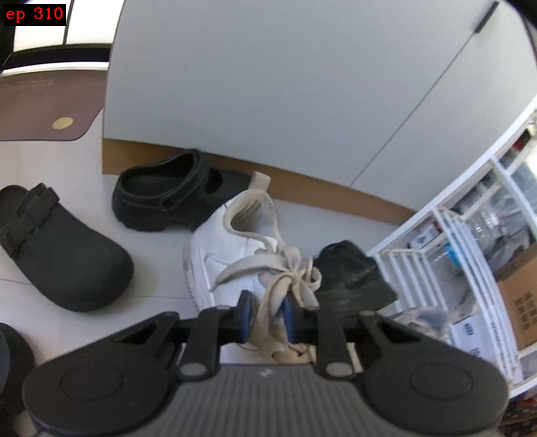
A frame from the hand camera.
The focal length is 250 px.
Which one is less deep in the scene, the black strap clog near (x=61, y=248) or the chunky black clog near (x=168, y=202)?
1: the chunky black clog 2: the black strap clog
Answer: 2
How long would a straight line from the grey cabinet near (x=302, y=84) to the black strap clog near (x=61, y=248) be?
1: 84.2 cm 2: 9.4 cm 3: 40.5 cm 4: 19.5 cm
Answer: 3
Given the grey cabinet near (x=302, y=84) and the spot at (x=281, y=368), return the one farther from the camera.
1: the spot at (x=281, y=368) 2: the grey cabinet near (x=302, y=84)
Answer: 2
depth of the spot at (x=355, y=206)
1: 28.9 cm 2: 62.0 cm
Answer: 2
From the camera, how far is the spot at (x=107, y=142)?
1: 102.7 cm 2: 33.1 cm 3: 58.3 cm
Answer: 2
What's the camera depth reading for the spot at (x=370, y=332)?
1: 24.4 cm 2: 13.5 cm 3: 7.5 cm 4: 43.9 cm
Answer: 3
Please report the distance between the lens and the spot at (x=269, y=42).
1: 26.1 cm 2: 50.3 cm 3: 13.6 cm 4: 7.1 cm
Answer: 1
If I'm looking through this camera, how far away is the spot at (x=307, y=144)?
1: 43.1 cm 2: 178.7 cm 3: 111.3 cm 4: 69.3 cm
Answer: 1
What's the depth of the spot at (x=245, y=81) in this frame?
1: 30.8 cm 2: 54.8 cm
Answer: 1
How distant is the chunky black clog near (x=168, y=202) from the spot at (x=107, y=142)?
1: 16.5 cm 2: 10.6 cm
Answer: 1
